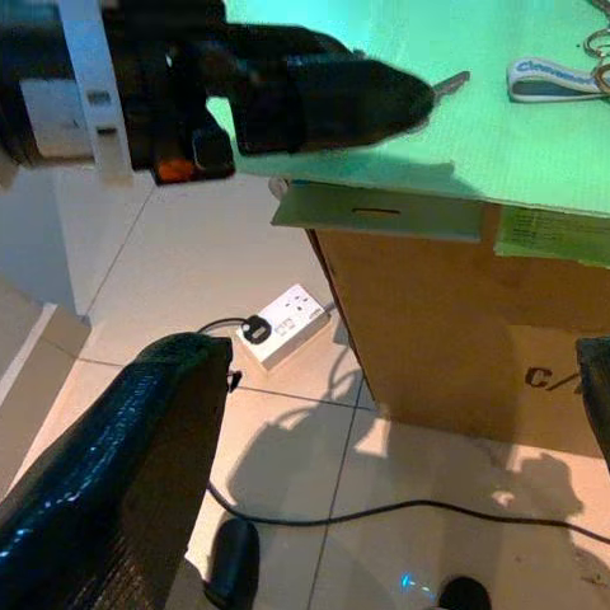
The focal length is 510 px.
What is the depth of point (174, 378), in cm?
7.6
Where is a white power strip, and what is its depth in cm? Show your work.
Pixel: (285, 318)
Endpoints: (250, 353), (314, 300)
Span in pixels = √((314 - 250)² + (353 - 300)²) = 83 px
Physical span ≈ 13.4 cm
Depth = focal length × physical span / span in pixels = 510 × 13.4 / 83 = 82.3 cm
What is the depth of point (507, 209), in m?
0.244
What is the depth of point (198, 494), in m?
0.087
